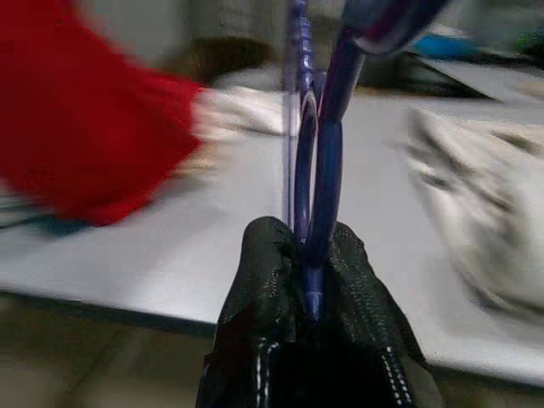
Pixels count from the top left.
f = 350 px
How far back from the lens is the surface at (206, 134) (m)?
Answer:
Around 0.456 m
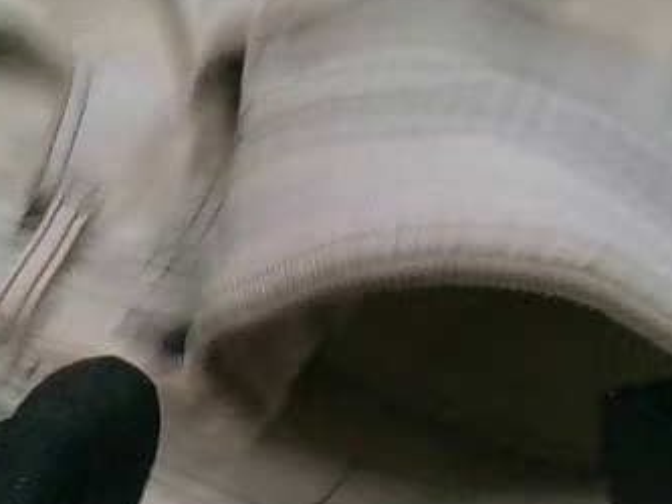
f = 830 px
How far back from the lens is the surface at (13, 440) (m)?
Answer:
Around 0.070 m
